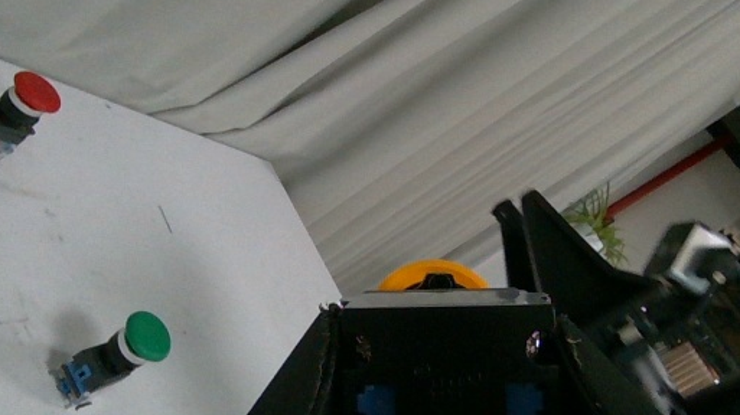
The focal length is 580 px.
**Question:** After turning this image 90 degrees to the right, is the red button at pixel (35,91) in the top or bottom half?
**Answer:** Top.

**Question:** If an outpainting tool extended the scene outward past the cap at pixel (147,339), away from the red button at pixel (35,91), which border would grow, right or left?
**Answer:** Right.

**Question:** Say the cap at pixel (147,339) is blown rightward. Does it drift toward the middle or the edge of the image?
**Answer:** The middle.

